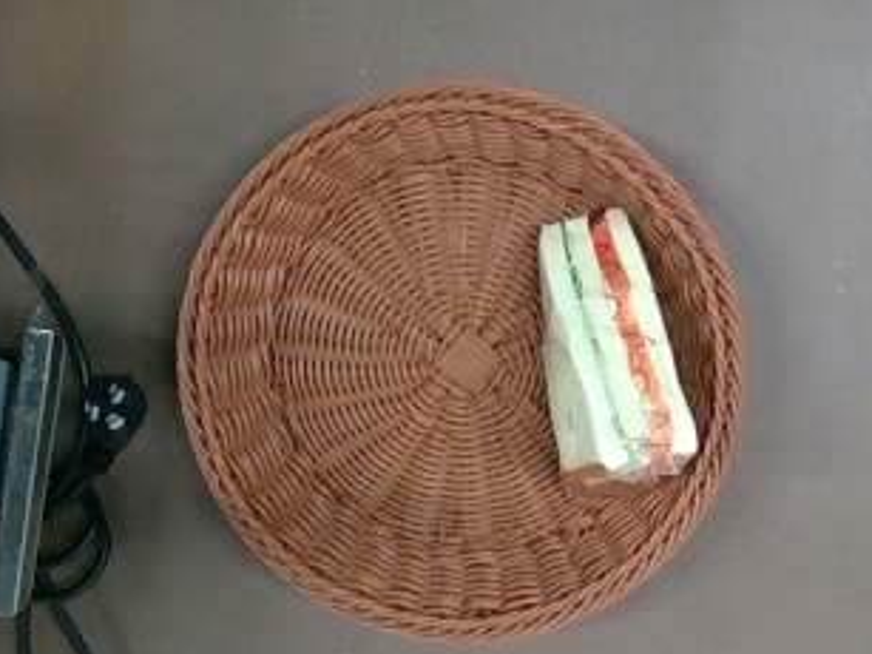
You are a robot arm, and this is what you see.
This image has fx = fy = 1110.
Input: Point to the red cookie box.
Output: Red cookie box not found.
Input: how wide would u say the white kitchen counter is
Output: Not found.
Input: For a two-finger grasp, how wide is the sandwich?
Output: 6.3 centimeters.
